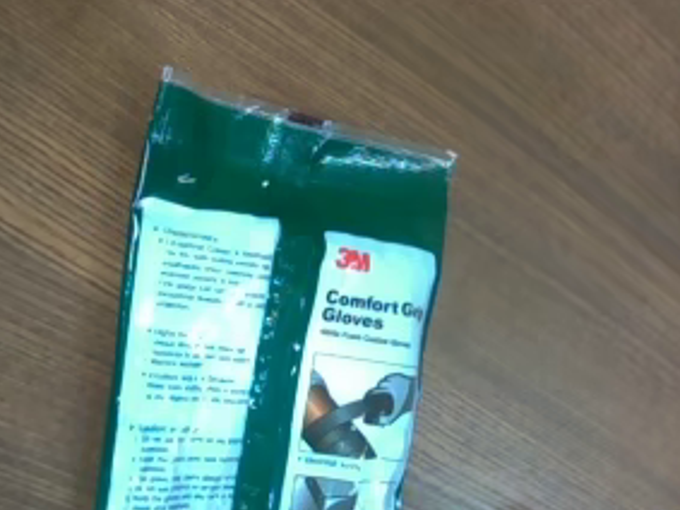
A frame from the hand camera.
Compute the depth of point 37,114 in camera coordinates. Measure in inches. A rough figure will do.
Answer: It's about 10 inches away.
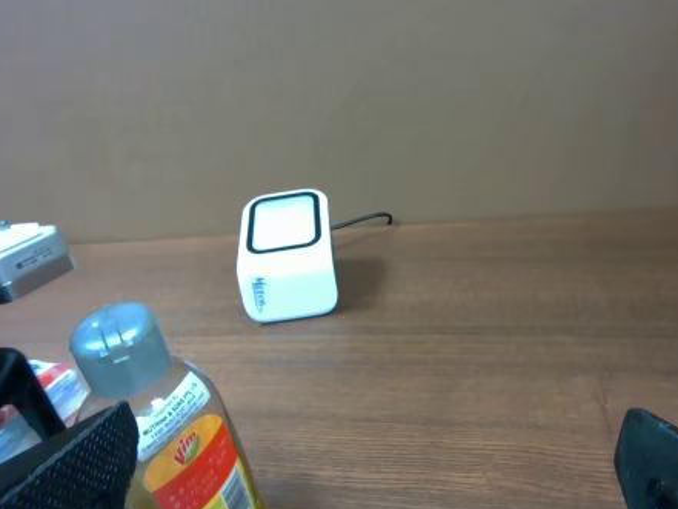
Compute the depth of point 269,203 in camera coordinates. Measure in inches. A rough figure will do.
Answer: It's about 21 inches away.
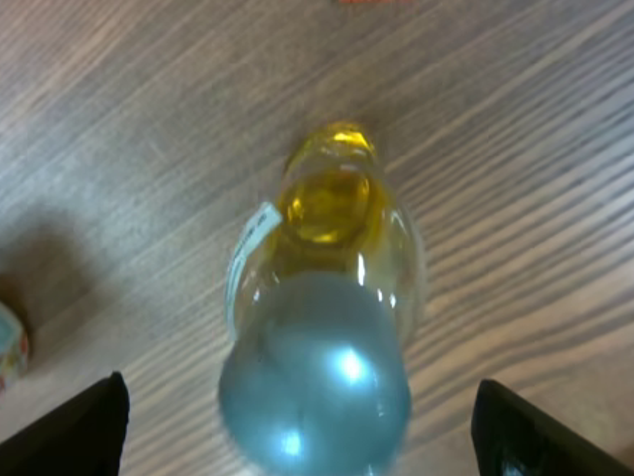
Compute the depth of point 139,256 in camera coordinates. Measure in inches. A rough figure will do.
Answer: It's about 9 inches away.
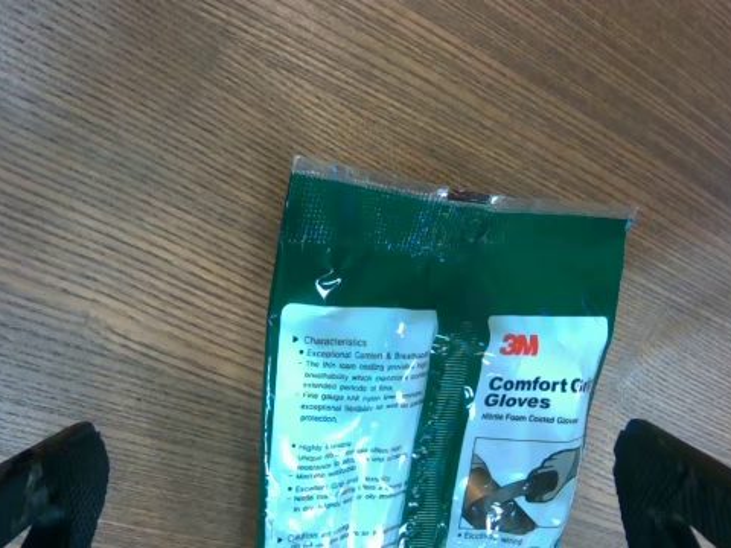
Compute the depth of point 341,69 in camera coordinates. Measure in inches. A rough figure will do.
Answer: It's about 6 inches away.
